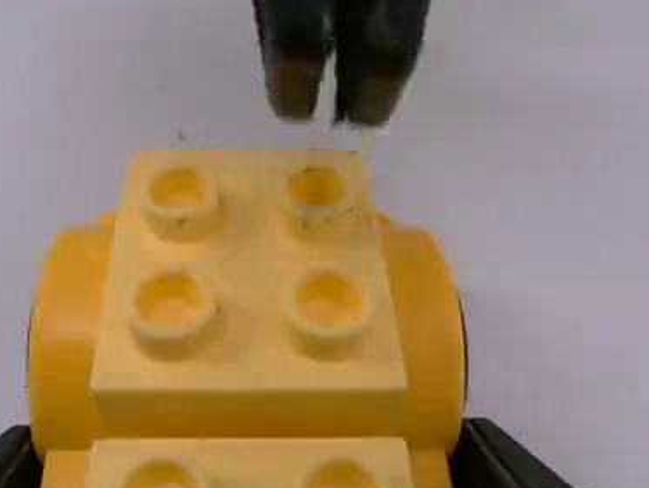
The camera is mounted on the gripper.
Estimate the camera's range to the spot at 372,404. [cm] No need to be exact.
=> 7 centimetres.
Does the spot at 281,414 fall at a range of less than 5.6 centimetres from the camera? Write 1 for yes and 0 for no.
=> 0
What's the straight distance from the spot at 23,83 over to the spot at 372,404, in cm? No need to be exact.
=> 13 centimetres.
